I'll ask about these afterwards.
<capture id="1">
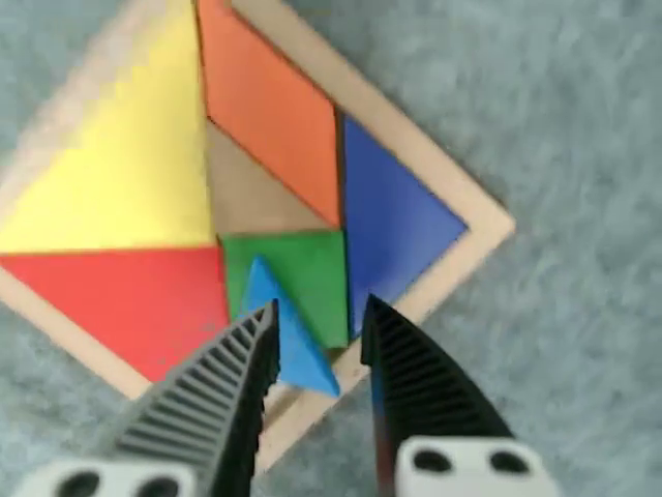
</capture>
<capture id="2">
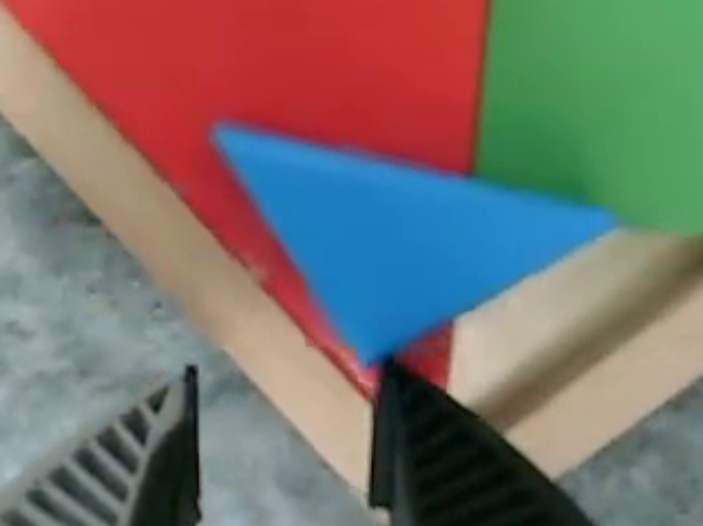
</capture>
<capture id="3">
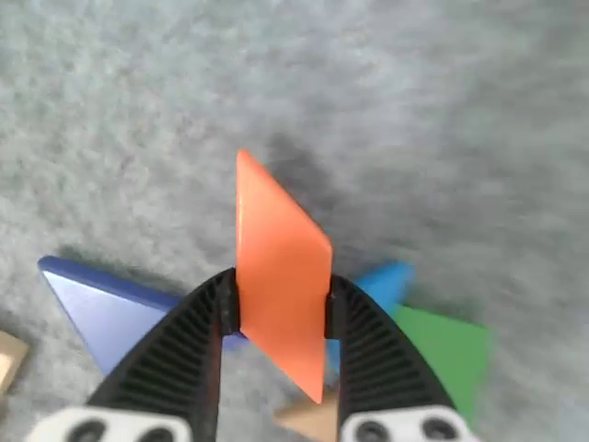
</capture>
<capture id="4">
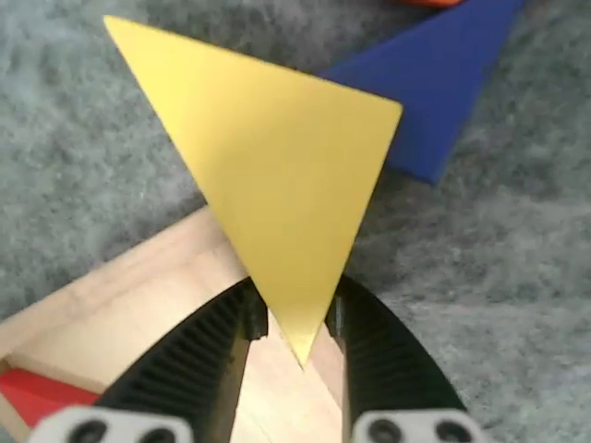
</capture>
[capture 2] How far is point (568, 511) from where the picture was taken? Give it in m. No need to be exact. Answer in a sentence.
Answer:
I'd say 0.10 metres.
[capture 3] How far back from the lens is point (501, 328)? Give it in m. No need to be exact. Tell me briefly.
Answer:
0.14 metres or so.
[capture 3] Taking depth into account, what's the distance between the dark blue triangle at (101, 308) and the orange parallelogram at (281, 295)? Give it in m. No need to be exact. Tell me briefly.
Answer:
Straight line: 0.05 metres.
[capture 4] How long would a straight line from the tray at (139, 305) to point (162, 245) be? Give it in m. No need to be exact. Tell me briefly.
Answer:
Straight line: 0.03 metres.
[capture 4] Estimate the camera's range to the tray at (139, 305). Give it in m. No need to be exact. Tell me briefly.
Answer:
About 0.14 metres from the camera.
